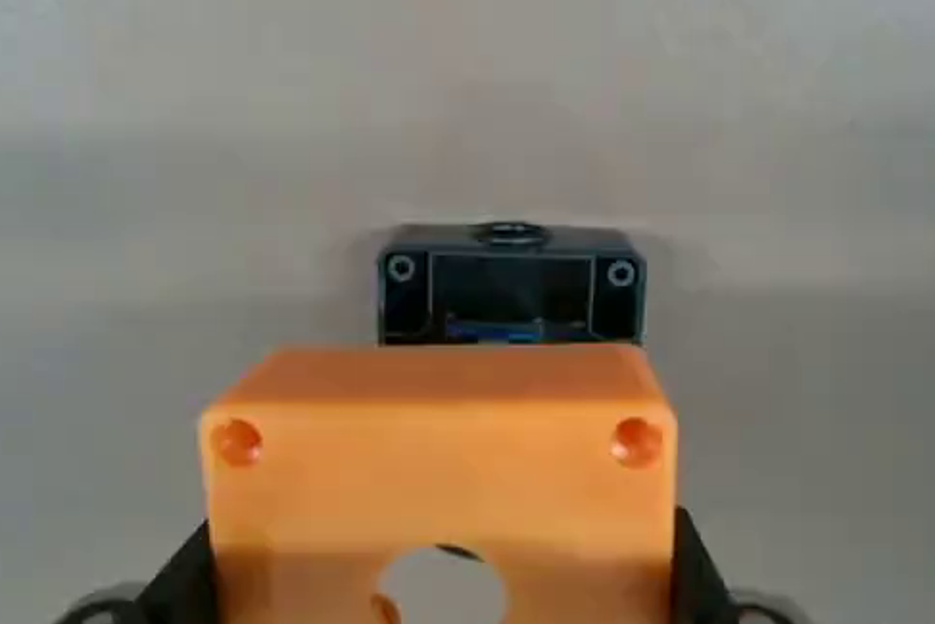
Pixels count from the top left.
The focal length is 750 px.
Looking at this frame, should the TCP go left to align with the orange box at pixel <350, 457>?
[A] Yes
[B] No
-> A
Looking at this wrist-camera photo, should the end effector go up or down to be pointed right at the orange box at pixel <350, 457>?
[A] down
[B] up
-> B
